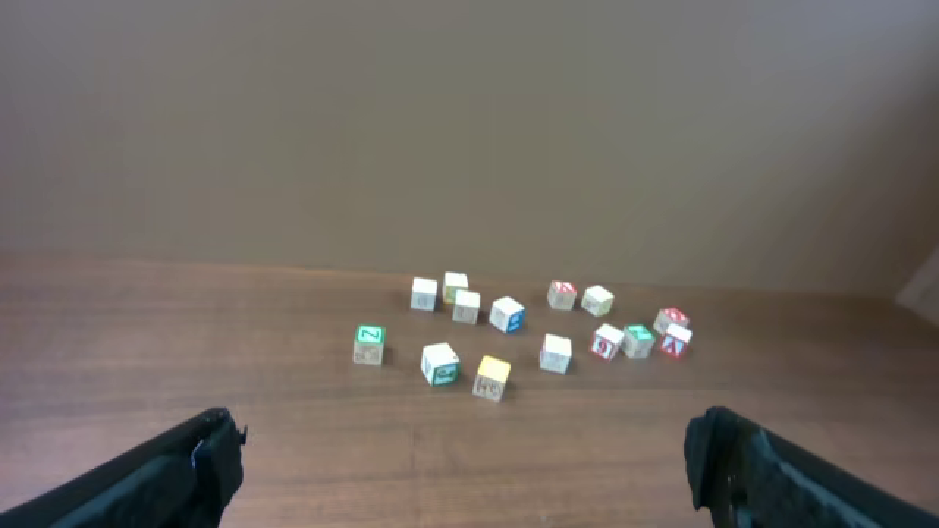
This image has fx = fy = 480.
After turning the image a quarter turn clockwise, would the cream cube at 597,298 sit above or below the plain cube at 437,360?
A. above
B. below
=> B. below
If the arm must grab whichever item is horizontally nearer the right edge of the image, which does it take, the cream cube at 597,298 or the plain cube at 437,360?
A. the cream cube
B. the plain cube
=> A. the cream cube
